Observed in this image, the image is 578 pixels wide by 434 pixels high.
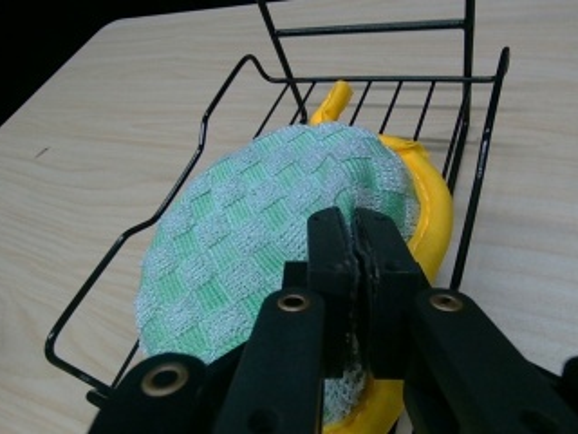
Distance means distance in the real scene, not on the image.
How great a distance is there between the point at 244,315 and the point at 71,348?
0.173 metres

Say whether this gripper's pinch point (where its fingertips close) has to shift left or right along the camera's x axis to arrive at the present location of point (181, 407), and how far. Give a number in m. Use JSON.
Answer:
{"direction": "left", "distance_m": 0.030}

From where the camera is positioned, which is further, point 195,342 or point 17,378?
point 17,378

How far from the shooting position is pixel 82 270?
10.35 inches

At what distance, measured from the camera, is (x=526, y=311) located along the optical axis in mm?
155

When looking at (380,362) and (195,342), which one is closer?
(380,362)

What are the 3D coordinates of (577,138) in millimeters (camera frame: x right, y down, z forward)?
(147, -40, 191)

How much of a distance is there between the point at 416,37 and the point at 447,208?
20.4 centimetres

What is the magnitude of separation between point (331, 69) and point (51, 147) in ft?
0.878

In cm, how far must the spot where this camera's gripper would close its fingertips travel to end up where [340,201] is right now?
1.3

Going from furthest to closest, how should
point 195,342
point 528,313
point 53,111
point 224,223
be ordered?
point 53,111 > point 528,313 > point 224,223 > point 195,342

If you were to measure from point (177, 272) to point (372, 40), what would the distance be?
0.820ft

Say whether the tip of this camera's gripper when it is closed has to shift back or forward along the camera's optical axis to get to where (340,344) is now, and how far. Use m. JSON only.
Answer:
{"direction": "back", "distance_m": 0.031}

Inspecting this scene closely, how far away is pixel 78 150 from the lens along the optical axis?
35.2cm

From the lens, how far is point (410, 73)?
0.262 m

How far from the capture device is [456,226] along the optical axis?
7.38 inches

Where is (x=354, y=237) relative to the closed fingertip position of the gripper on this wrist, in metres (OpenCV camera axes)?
(0.002, -0.003, -0.011)

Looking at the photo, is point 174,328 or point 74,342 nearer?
point 174,328

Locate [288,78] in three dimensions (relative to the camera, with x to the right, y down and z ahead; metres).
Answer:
(0.000, -0.087, 0.246)

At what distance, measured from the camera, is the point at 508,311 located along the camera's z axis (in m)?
0.157

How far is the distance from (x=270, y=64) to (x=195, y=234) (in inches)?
9.18

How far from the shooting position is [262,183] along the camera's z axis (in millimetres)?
135

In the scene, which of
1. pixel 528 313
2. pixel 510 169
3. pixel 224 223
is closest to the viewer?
pixel 224 223

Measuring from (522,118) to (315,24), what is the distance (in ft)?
0.662

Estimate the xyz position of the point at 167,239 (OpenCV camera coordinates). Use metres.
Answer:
(-0.043, 0.008, 0.141)

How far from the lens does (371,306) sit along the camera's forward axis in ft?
0.260

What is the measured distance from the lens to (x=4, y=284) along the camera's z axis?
0.283 m
